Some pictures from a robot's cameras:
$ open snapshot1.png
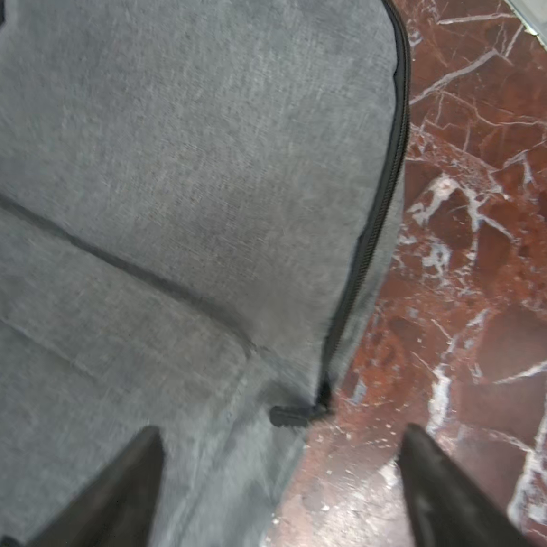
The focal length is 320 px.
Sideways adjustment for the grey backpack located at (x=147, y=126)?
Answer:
7.8 cm to the left
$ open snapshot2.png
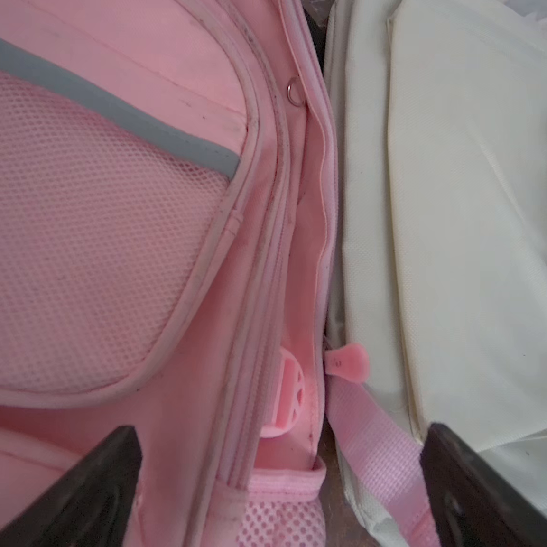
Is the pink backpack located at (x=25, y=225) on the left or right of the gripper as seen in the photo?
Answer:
left
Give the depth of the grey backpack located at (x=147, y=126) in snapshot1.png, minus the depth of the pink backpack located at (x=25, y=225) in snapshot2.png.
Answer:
9.2 cm
